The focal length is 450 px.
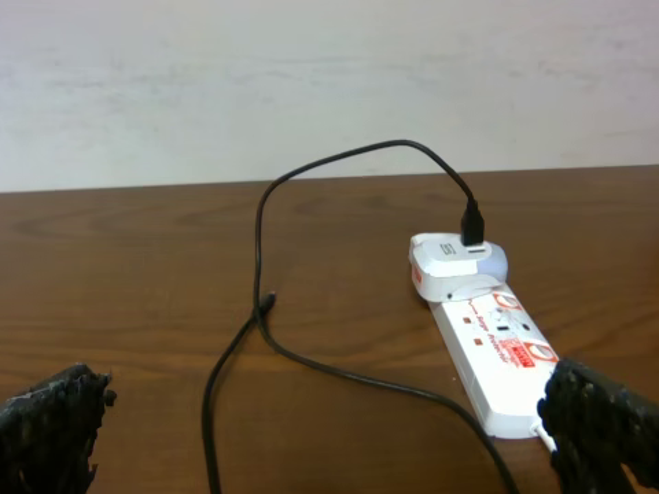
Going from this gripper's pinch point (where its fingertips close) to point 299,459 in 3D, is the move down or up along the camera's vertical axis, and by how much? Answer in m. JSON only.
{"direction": "down", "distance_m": 0.094}

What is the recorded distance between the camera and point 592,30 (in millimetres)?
555

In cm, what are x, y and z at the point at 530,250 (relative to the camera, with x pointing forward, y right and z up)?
(46.3, 20.6, -0.3)

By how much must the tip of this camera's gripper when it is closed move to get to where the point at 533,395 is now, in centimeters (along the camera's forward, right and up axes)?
(17.9, 12.7, -5.6)

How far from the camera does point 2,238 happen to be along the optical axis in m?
0.50

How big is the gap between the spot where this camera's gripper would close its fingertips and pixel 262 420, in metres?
0.22

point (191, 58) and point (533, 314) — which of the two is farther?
point (191, 58)

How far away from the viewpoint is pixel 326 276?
0.43m

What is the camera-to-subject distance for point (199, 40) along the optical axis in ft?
1.72

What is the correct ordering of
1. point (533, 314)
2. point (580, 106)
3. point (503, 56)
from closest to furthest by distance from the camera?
1. point (533, 314)
2. point (503, 56)
3. point (580, 106)

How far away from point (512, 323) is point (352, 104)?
36.1cm

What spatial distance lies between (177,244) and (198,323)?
138 mm

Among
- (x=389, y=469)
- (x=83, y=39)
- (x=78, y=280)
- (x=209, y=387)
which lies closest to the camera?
(x=389, y=469)

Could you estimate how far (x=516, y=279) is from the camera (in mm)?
421

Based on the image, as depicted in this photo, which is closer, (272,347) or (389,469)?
(389,469)

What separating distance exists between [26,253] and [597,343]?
0.55 meters

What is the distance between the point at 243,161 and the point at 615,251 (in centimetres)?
45.0

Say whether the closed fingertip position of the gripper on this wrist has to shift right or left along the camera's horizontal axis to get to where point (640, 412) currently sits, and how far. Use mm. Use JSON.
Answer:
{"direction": "right", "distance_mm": 51}

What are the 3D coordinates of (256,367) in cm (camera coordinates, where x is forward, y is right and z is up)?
(33.1, -5.5, -8.9)

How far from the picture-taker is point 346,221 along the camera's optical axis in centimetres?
52.0

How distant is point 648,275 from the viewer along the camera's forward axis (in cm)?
42.4

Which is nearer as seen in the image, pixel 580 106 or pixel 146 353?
pixel 146 353

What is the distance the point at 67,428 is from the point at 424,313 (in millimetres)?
325

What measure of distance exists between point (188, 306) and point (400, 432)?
0.693ft

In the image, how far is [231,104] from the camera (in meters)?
0.57

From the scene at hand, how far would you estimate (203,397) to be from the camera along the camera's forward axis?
30.6 centimetres

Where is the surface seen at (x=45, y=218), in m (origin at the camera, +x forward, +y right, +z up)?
(0.538, -0.352, 0.035)
